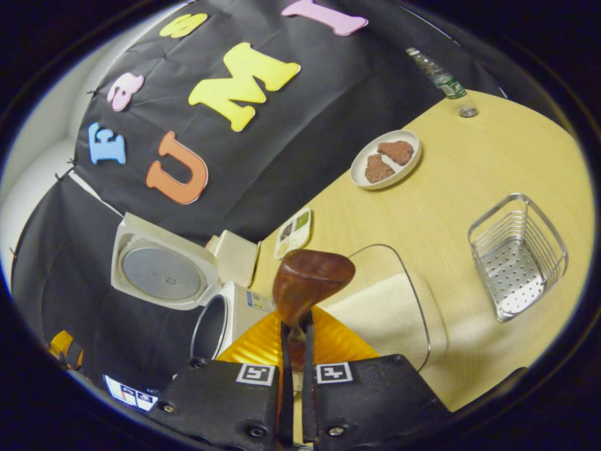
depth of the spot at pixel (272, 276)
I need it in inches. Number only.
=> 23.6
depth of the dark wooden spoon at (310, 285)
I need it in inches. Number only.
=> 3.3
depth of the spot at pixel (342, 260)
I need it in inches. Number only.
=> 3.5
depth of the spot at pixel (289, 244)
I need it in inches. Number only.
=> 24.0
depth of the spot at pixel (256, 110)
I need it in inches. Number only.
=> 22.8
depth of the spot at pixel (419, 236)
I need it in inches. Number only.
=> 11.3
